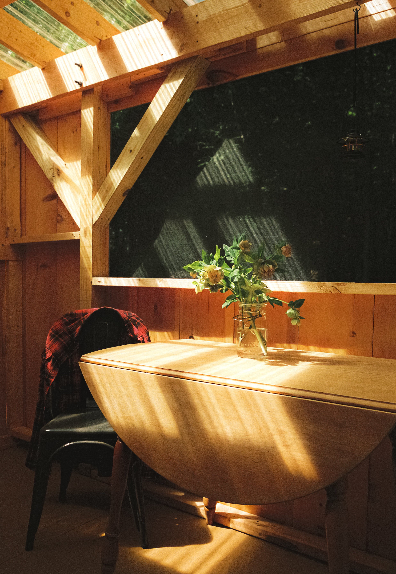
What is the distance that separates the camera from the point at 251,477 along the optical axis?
1.19 m

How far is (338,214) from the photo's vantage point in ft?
5.60

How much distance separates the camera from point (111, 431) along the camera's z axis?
1.63 m

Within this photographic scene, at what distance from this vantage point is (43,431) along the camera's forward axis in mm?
1673

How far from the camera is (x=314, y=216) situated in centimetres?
176

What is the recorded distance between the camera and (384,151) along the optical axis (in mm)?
1603

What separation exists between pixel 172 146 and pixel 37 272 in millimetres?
1307

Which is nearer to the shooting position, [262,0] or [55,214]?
[262,0]

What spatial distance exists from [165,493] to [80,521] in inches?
16.9

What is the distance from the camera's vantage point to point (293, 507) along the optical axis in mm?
1811

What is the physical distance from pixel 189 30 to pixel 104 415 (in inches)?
67.3

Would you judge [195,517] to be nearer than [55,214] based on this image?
Yes

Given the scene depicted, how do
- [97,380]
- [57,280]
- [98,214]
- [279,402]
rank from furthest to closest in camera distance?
[57,280] > [98,214] > [97,380] > [279,402]

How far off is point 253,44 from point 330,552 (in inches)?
78.7

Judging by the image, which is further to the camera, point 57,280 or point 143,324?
point 57,280

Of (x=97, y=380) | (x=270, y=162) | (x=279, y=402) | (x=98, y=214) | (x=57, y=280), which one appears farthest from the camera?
(x=57, y=280)

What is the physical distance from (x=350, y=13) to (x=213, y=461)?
1765mm

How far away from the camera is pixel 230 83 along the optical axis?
1988 millimetres

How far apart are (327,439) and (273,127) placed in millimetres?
1360

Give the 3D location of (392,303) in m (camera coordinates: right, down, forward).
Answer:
(0.76, 0.06, 1.61)

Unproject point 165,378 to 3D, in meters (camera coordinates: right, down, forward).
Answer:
(-0.10, 0.29, 1.32)

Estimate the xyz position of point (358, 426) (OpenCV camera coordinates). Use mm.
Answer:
(397, 344, 1021)

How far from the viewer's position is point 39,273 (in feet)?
9.16
